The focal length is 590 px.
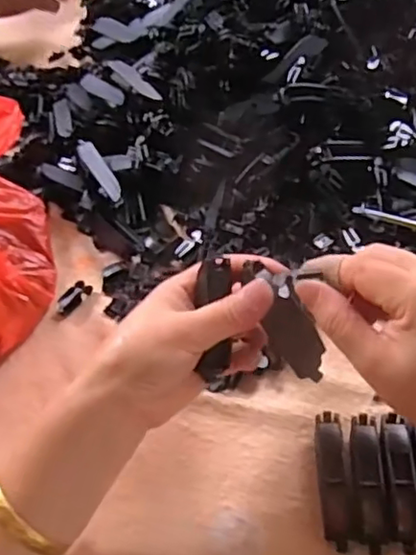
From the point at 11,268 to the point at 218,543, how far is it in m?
0.24

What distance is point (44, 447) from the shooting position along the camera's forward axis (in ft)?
1.01

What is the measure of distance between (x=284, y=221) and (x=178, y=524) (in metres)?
0.23

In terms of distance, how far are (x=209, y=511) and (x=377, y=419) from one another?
0.383ft

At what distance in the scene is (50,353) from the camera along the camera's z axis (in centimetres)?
45.1

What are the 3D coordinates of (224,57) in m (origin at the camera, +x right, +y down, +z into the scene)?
(0.015, -0.195, 0.508)

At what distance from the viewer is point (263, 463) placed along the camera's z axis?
0.38 meters

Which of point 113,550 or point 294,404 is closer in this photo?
point 113,550

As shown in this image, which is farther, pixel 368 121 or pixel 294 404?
pixel 368 121

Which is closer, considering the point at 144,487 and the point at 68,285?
the point at 144,487

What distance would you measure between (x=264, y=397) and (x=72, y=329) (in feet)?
0.51

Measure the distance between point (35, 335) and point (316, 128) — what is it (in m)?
0.27

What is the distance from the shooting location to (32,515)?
1.023ft

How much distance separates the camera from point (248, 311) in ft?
1.05

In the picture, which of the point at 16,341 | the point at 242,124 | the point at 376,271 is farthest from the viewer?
the point at 242,124

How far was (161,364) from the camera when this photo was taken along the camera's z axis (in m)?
0.31

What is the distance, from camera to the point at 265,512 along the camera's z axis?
36.0 centimetres

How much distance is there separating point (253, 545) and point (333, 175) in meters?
0.28

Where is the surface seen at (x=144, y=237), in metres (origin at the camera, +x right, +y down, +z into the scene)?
(-0.053, -0.034, 0.498)

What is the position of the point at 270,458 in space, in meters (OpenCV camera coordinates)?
(0.040, 0.113, 0.379)

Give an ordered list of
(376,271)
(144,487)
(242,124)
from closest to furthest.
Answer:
(376,271), (144,487), (242,124)

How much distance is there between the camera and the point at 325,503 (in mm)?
353

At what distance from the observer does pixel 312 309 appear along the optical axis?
30.7 cm
